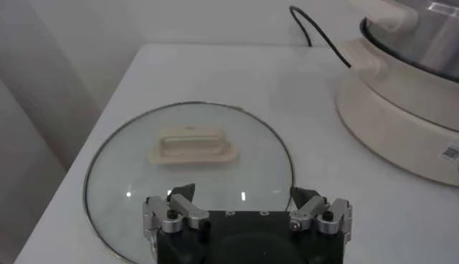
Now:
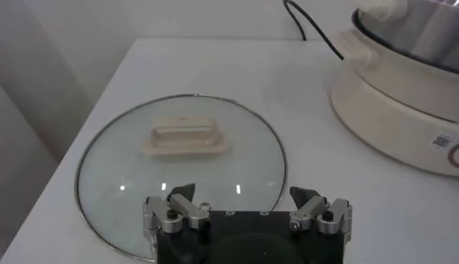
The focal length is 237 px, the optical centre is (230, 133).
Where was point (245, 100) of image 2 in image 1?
[251, 108]
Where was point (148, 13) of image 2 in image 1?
[155, 20]
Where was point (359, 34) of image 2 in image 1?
[367, 43]
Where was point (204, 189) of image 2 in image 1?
[210, 195]
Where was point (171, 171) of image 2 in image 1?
[178, 179]
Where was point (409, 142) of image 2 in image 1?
[418, 152]
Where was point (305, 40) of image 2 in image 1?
[310, 46]
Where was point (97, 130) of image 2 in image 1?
[105, 137]
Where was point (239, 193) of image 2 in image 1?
[244, 200]
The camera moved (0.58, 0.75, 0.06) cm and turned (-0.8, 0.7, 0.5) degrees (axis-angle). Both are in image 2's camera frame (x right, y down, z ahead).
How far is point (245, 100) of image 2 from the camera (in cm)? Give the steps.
Match in image 1: (251, 108)
Lens distortion: small
Without the rotation = (251, 108) rotated by (0.8, -0.7, -0.5) degrees = (248, 105)
Shift in y = 105 - 100 = 5 px, too small to triangulate
Depth ≈ 45.3 cm
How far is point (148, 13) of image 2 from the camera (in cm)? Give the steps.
Match in image 1: (155, 20)
Lens distortion: small
Without the rotation = (155, 20) rotated by (0.8, -0.7, -0.5) degrees = (150, 16)
Shift in y = 16 - 13 = 3 px, too small to triangulate
Depth ≈ 58.5 cm
